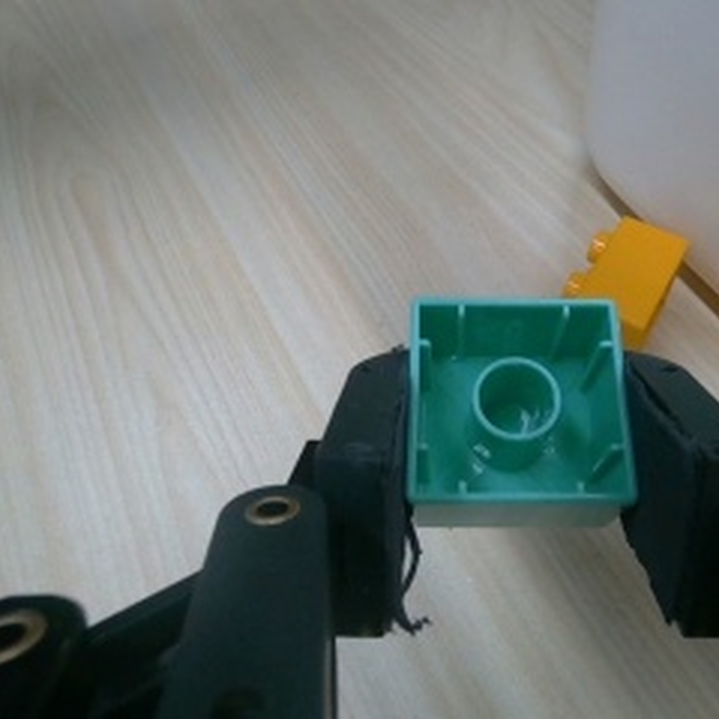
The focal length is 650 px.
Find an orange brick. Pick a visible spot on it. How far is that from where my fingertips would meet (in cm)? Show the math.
Where the fingertips would meet: pixel (505, 397), depth ≈ 11.2 cm
Orange brick: pixel (630, 274), depth ≈ 16.6 cm
Forward = object depth - fingertip depth = 16.6 - 11.2 = 5.4 cm
Right of the fingertips ≈ 3.6 cm
Down from the fingertips ≈ -2.8 cm
Distance = sqrt(forward^2 + right^2 + down^2) = sqrt(5.4^2 + 3.6^2 + (-2.8)^2) = 7.1 cm
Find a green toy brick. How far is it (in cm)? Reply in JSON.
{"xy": [519, 414], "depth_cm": 10.8}
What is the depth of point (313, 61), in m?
0.265
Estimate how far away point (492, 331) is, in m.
0.104
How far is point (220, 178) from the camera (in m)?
0.234
